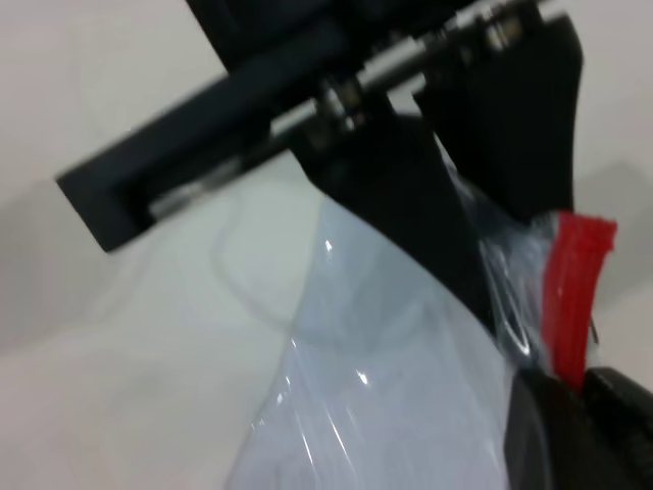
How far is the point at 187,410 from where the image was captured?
1.102 feet

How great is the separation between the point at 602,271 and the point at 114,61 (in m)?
0.35

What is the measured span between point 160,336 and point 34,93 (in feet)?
0.76

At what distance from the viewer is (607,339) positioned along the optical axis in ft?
0.91

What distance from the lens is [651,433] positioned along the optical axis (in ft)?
0.33

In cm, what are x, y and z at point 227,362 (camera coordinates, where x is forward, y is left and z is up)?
(33.7, 5.1, -6.1)

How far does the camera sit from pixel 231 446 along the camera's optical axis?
0.32 m

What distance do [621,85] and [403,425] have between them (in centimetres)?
19.9

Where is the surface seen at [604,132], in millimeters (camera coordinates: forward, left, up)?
(307, -139, 58)

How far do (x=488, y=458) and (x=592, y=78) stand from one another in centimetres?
19.5

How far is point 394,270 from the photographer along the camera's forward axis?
1.050ft

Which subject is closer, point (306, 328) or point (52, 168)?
point (306, 328)

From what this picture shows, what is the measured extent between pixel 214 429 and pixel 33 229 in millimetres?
199

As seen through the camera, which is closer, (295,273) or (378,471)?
(378,471)

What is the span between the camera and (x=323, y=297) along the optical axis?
329 millimetres

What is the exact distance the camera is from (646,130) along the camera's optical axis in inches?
11.83

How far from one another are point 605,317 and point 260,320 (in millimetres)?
170

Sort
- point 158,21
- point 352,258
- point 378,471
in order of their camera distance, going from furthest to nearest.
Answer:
point 158,21, point 352,258, point 378,471

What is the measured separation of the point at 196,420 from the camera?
0.33m

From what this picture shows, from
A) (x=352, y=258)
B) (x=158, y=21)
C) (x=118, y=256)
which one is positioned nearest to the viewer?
(x=352, y=258)

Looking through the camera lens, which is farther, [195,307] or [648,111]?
[195,307]

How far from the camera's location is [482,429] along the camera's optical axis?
28.1 cm

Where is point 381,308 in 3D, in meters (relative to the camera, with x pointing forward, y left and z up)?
(0.316, -0.031, -0.030)
